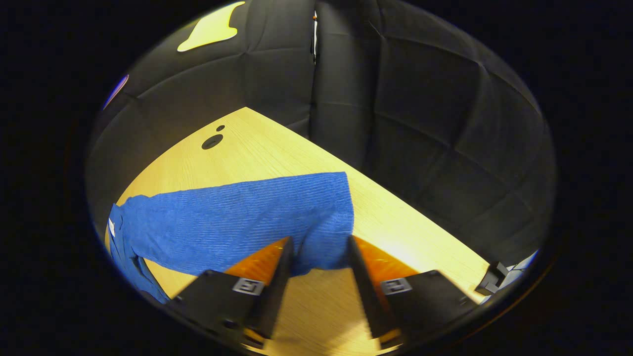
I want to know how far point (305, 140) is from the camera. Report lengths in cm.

I'd say 23.3 centimeters.

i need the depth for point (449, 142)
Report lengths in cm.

About 36.6 centimeters.

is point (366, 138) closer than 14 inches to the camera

no

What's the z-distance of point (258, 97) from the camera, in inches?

Its depth is about 16.2 inches.

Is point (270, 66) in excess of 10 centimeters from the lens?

yes

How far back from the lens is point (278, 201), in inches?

Point (278, 201) sits about 6.4 inches away.

